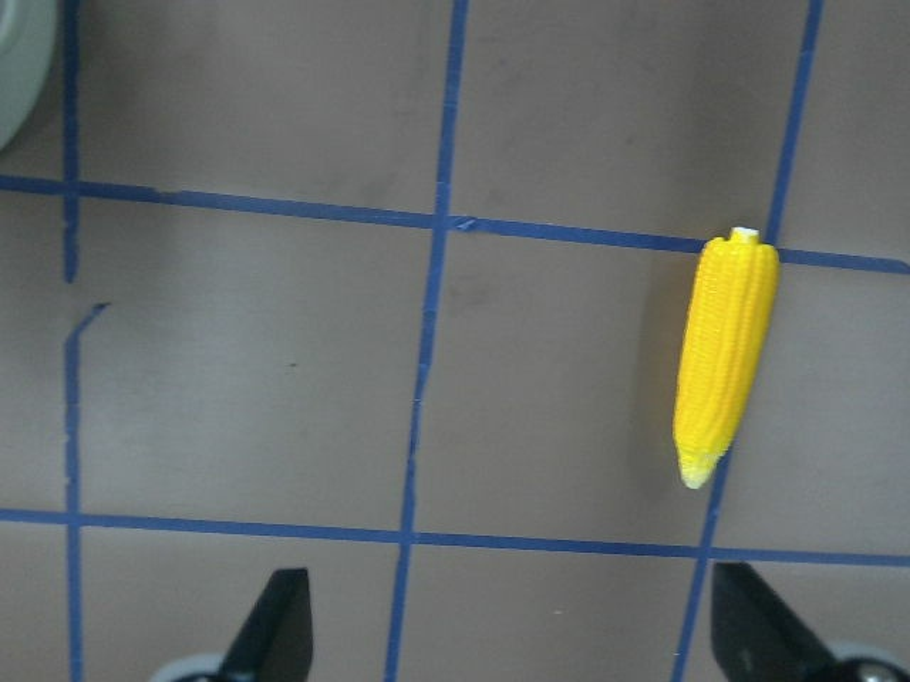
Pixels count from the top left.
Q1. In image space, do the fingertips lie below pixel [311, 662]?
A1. No.

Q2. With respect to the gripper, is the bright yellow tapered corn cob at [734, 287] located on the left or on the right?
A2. Right, I think.

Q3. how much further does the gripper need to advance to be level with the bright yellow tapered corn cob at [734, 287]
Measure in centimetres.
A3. Roughly 28.1cm ahead of the tips.

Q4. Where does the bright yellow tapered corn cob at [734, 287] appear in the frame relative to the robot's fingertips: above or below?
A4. The bright yellow tapered corn cob at [734, 287] appears above the robot's fingertips in the frame.

